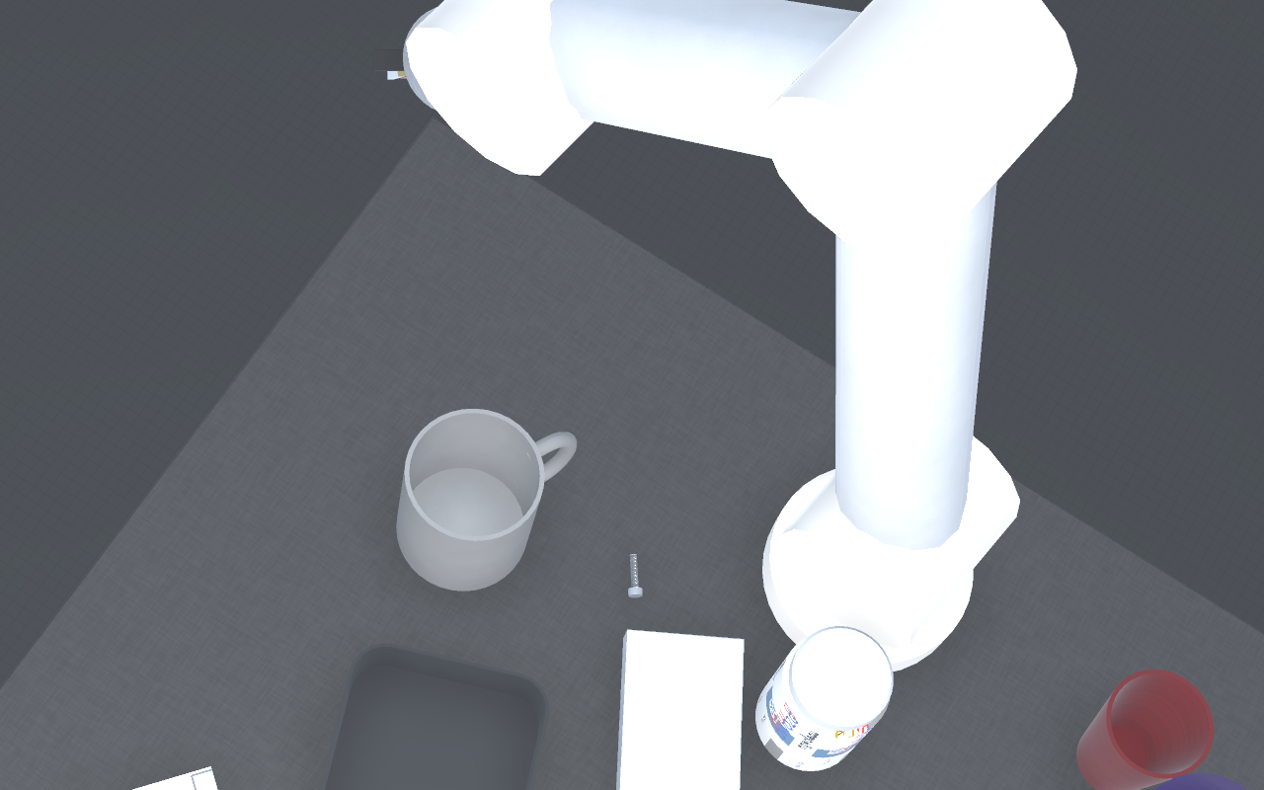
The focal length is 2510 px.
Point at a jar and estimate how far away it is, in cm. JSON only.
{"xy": [825, 698], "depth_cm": 154.7}
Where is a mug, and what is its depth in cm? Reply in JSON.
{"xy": [473, 497], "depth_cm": 168.4}
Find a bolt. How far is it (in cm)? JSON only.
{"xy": [634, 579], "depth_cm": 167.5}
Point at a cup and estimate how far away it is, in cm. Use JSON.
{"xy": [1146, 733], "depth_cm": 167.2}
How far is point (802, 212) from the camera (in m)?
2.711
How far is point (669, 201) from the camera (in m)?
2.694
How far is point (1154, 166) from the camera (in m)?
2.792
